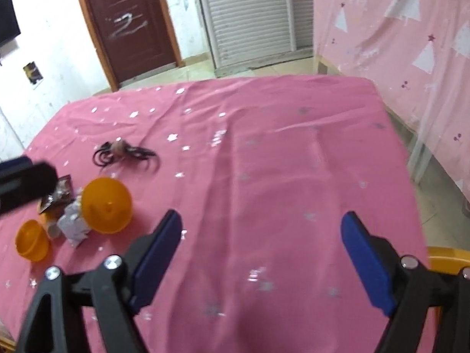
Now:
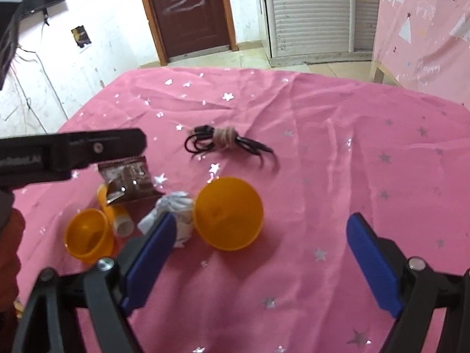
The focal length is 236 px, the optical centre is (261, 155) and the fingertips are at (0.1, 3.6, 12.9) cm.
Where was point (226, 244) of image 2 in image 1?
[106, 229]
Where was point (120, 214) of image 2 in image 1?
[50, 220]
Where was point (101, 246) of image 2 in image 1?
[35, 246]
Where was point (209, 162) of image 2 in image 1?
[111, 171]
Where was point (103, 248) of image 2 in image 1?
[38, 248]
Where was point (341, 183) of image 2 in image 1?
[204, 172]
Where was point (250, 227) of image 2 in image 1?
[123, 215]
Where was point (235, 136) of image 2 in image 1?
[126, 147]
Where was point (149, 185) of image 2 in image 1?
[68, 196]
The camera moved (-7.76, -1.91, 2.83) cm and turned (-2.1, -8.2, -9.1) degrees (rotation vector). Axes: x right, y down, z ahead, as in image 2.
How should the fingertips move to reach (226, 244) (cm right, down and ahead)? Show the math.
In image 1: (106, 229)
Lens distortion: too large to triangulate
Depth by eye ≈ 12.7 cm
Right of the camera ≈ -2.0 cm
Down from the camera ≈ 5.0 cm
From the fingertips = (right, down, depth) - fingertips = (-2.0, 5.0, 12.7) - (0.1, 3.6, 12.9) = (-2.1, 1.4, -0.2) cm
Would closing now pinch that exact spot? maybe
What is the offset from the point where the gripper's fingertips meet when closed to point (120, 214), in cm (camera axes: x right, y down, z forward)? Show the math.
In image 1: (50, 220)
Lens distortion: large, but it mostly cancels out here
Without the rotation = (50, 220) rotated by (2.1, 8.2, 9.1) degrees = (99, 177)
Parallax in y = 177 - 214 = -37 px
Pixels from centre = 177 - 155 = 22 px
Depth = (focal length * move down - pixels from centre * move ahead) / parallax = (236 * (-1.91) - 22 * 2.83) / (-37) = (-450.76 - 62.26) / (-37) = -513.02 / (-37) = 13.9 cm
Right of the camera ≈ -9.8 cm
Down from the camera ≈ 4.1 cm
From the fingertips = (right, down, depth) - fingertips = (-9.8, 4.1, 13.9) - (0.1, 3.6, 12.9) = (-9.9, 0.5, 1.0) cm
Would closing now pinch that exact spot? no
